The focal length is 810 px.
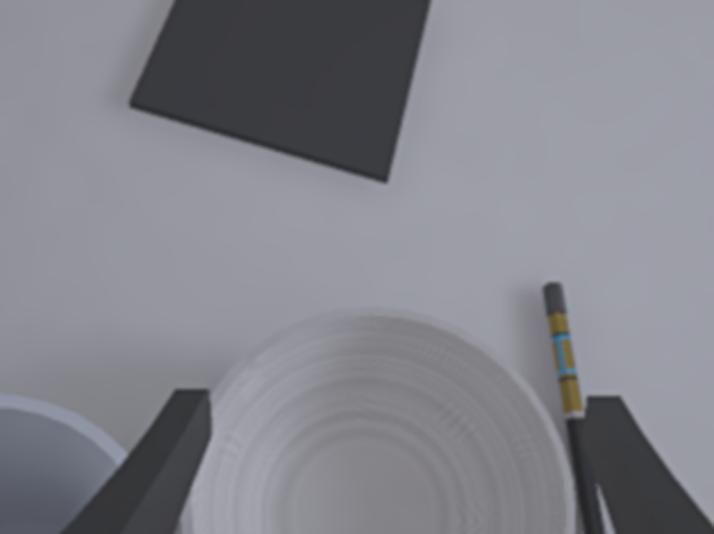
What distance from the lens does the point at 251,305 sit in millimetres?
292

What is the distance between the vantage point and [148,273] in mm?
291

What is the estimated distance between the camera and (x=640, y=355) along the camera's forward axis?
1.022 ft

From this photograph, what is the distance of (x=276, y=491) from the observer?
259 millimetres

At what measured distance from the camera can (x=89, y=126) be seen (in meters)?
0.314

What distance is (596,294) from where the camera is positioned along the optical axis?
12.64 inches

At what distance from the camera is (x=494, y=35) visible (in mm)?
377

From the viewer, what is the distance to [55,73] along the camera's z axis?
32.2cm
